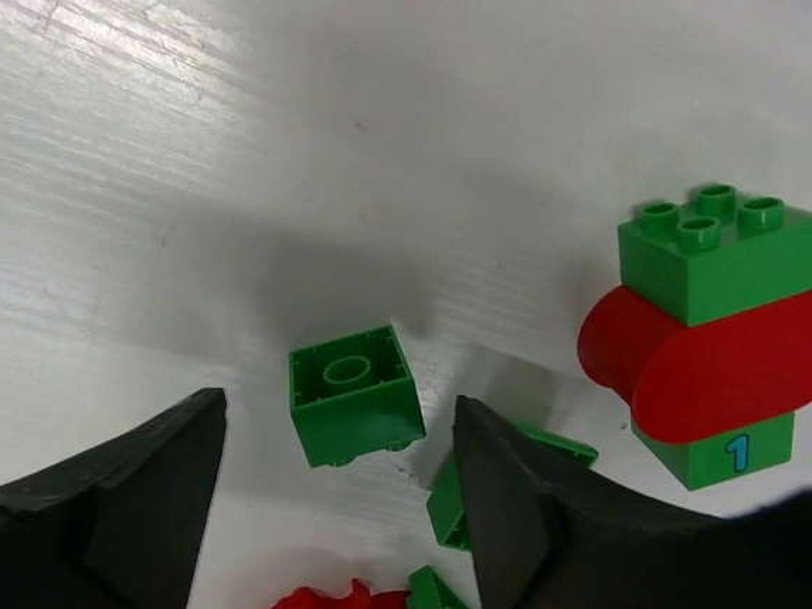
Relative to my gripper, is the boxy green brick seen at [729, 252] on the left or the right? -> Right.
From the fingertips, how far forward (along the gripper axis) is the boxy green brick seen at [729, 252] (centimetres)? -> 1.9 cm.
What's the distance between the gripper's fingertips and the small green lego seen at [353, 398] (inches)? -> 0.6 in.
